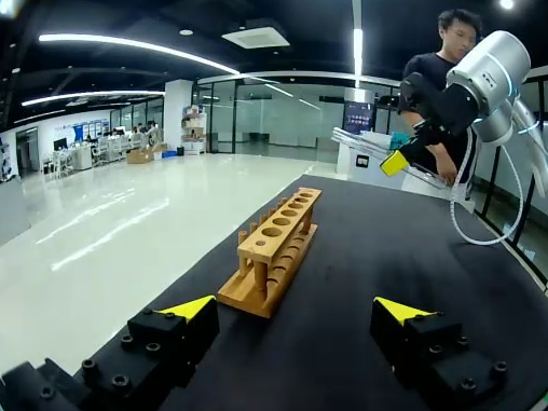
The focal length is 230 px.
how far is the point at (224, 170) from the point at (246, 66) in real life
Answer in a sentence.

Measured point to point, the point at (246, 66) and the point at (224, 170) are 297 cm apart.

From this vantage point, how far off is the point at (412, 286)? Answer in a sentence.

The distance from the camera to the point at (412, 286) is 28 cm.

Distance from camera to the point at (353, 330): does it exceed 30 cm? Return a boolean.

false

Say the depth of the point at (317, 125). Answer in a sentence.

The point at (317, 125) sits 591 cm from the camera.

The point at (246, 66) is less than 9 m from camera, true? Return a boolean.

true

